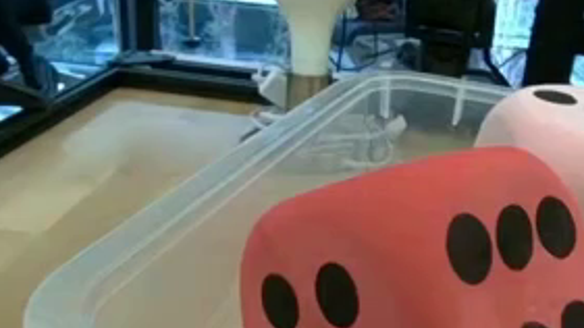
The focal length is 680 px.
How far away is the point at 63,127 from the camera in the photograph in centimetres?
72.1

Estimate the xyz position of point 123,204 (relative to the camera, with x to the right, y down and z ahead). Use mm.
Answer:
(-139, 35, 568)

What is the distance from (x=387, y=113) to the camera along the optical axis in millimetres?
361

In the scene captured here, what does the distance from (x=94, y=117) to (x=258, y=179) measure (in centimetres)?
54.4

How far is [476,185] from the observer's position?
16.3cm

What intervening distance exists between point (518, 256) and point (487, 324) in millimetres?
22

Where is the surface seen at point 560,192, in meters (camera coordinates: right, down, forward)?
(0.073, 0.008, 0.180)

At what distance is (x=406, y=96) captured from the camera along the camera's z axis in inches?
14.03

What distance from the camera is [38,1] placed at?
9.537ft

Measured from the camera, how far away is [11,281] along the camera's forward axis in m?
0.450

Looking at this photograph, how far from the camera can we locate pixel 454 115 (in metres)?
0.352

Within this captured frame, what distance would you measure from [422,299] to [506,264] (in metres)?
0.028

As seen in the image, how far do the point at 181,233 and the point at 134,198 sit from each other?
0.383 meters

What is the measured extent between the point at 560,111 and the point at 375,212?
0.374ft

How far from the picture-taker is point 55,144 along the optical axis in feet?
2.222

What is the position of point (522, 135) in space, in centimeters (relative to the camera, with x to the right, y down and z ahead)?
(7.9, -0.9, 22.7)

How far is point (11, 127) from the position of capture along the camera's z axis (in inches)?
27.05
